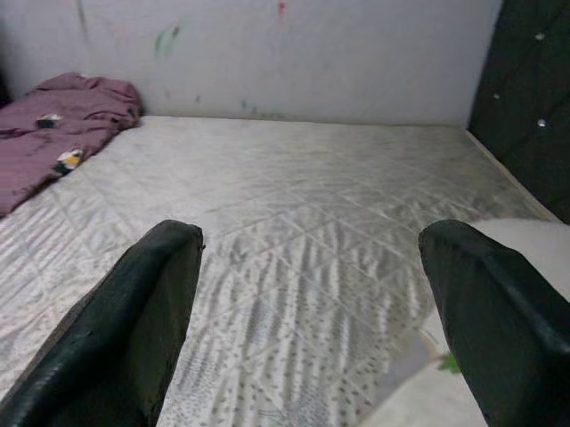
Q: Camera-wise, point (421, 178) or point (109, 117), which is closer?
(A) point (109, 117)
(B) point (421, 178)
A: B
Q: Which of point (309, 160) or point (239, 234) is the shorter distance from the camera?
(A) point (309, 160)
(B) point (239, 234)
A: B
Q: Report the point-to-point distance between point (239, 234) and point (309, 160).
(A) 0.392 meters
(B) 0.647 meters
A: A
Q: Guess how far point (438, 299) is from the lens.
(A) 0.144 meters
(B) 0.213 meters
(C) 0.097 meters
(D) 0.066 meters
A: C
Q: In this picture, how far from the camera is point (40, 144)?
(A) 0.598 meters
(B) 1.076 meters
A: B
Q: distance camera point (349, 168)
(A) 1.012 meters
(B) 0.557 meters
(C) 0.307 meters
(D) 1.838 meters
A: A
Q: dist point (349, 168) to point (421, 178)?
(A) 0.406 meters
(B) 0.044 meters
(C) 0.092 meters
(D) 0.193 meters
A: D
